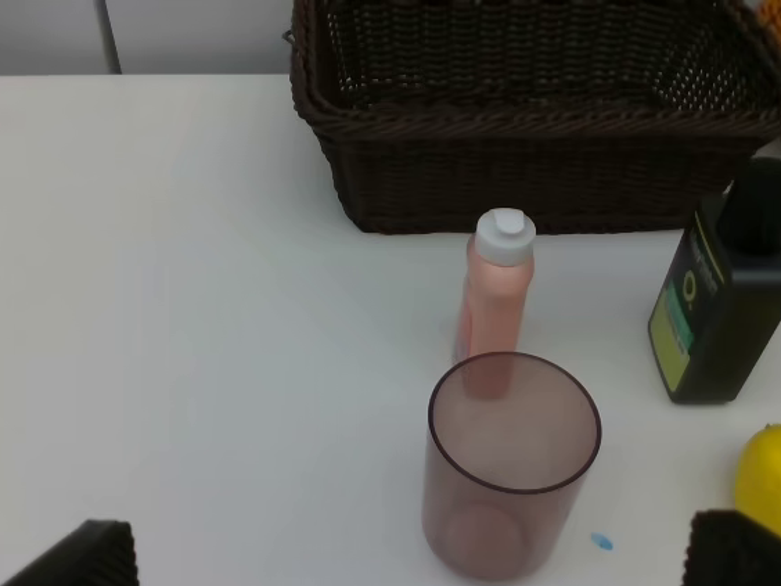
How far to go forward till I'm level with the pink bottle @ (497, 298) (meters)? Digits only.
0.278

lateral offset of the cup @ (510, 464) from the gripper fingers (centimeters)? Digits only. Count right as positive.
+5.2

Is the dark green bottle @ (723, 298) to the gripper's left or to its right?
right

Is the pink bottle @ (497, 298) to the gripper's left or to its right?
right

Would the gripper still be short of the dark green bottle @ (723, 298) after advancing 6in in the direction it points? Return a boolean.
True

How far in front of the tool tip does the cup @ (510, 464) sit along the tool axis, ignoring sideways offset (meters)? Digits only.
0.220

